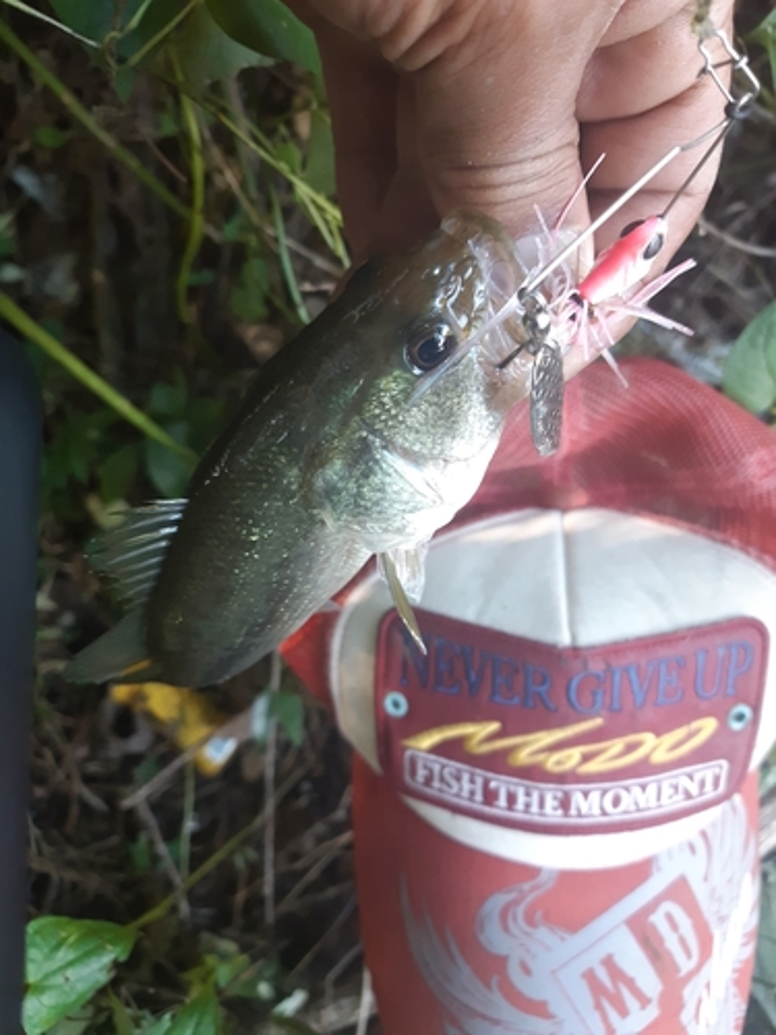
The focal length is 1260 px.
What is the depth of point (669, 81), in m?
0.290
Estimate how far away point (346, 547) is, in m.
0.301
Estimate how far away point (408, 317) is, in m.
0.267
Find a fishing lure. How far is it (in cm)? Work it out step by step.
Position in the image: (611, 268)
Endpoints: (532, 437), (743, 56)
Size in the image = √((743 − 532)² + (437 − 56)²) = 436 px
Real size ≈ 8.5 cm
Distance = focal length × real size ÷ size in the image = 1260 × 8.5 ÷ 436 = 24.6 cm
